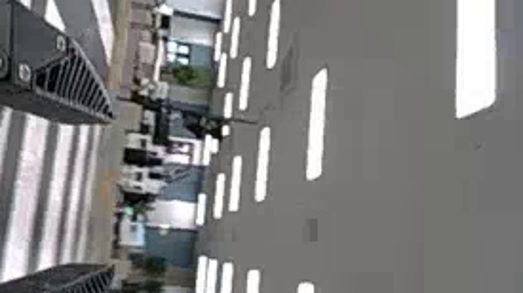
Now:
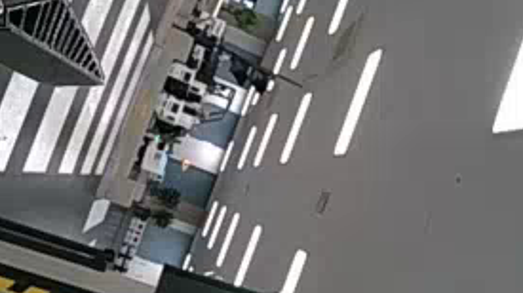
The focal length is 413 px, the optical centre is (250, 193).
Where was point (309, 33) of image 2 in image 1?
[249, 72]
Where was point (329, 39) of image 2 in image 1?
[271, 72]
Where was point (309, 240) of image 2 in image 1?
[309, 270]
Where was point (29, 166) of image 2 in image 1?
[6, 276]
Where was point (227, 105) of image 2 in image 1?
[189, 160]
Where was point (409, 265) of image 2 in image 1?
[420, 268]
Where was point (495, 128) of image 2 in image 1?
[458, 114]
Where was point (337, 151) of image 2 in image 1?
[311, 175]
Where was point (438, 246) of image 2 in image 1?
[443, 241]
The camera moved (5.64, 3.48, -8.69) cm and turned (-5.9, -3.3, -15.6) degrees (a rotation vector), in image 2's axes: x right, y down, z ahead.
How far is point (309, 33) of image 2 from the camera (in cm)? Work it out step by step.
Same point in image 1: (249, 72)
Lens distortion: small
Corrected for the turn = (249, 72) rotated by (5.9, 3.3, 15.6) degrees = (313, 32)
Shift in x = 313 - 309 = 4 px, too small to triangulate
Depth ≈ 823.3 cm
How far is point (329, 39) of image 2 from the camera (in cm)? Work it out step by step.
Same point in image 1: (271, 72)
Lens distortion: small
Corrected for the turn = (271, 72) rotated by (5.9, 3.3, 15.6) degrees = (335, 38)
Shift in x = 335 - 329 = 6 px, too small to triangulate
Depth ≈ 651.3 cm
